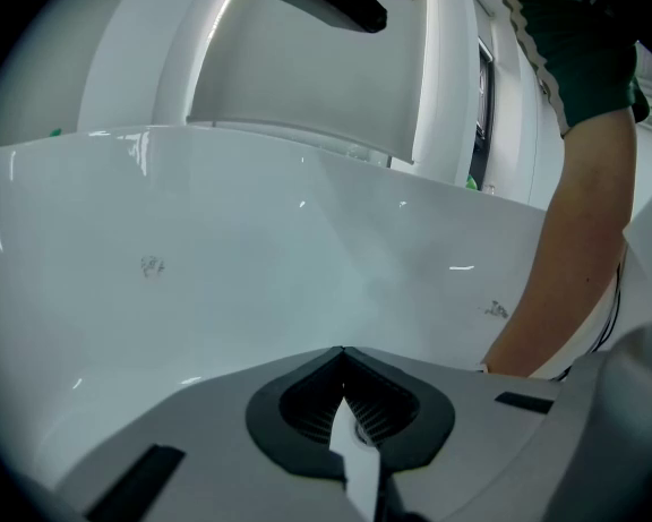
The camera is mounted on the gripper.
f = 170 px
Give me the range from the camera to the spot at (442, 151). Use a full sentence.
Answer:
In this image, the depth of the spot at (442, 151) is roughly 45.3 cm.
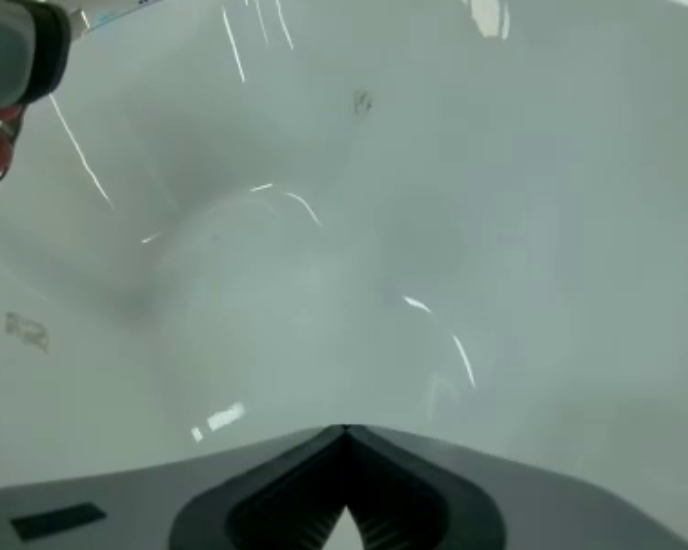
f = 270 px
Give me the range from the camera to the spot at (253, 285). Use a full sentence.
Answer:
In this image, the depth of the spot at (253, 285) is roughly 49.1 cm.
